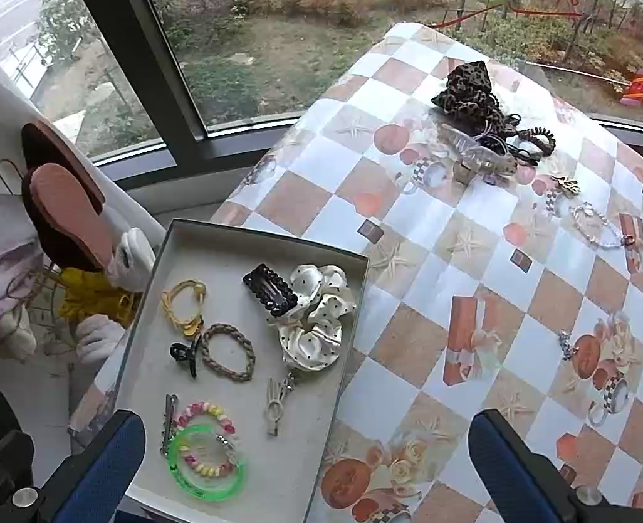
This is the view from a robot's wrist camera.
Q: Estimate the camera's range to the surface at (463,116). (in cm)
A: 46
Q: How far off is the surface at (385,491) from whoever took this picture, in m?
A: 0.32
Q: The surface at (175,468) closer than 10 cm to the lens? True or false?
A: false
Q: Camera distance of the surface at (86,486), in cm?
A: 7
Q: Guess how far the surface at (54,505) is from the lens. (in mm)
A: 57
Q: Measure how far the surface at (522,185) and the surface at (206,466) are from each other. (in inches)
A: 19
